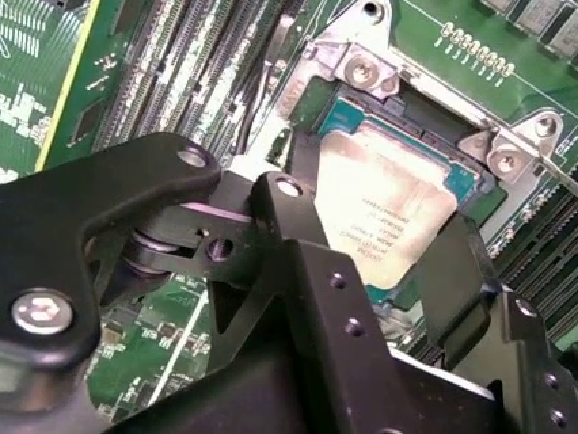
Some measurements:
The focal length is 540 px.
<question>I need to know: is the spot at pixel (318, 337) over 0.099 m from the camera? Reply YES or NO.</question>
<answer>NO</answer>
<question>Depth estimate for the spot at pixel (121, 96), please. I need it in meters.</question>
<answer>0.150 m</answer>
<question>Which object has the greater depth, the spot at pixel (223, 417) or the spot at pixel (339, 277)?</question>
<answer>the spot at pixel (339, 277)</answer>
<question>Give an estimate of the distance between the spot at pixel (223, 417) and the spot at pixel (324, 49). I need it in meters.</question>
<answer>0.101 m</answer>
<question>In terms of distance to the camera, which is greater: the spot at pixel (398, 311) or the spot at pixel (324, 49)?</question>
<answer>the spot at pixel (398, 311)</answer>
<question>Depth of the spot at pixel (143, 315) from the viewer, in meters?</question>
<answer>0.192 m</answer>
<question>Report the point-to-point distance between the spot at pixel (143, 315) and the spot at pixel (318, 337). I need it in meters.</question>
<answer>0.130 m</answer>
